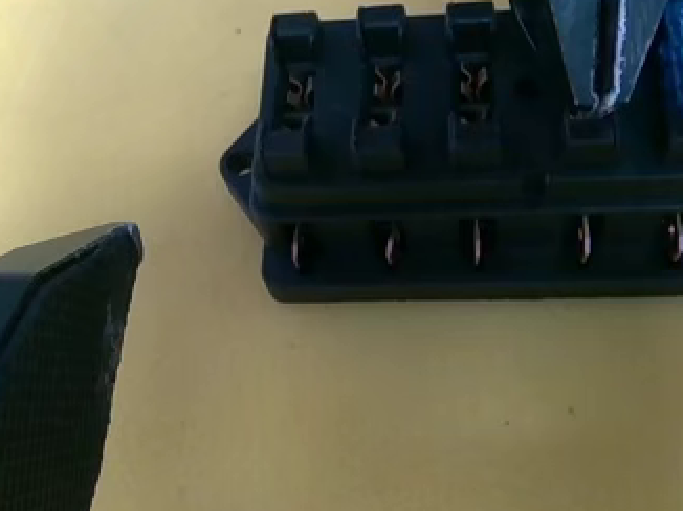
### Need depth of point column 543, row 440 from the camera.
about 12.8 cm

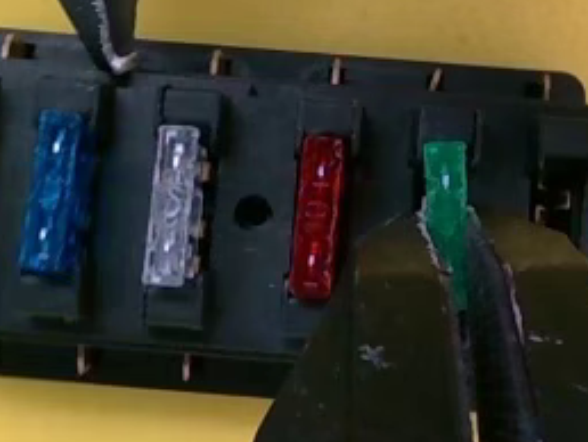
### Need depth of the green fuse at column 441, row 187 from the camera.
about 10.7 cm

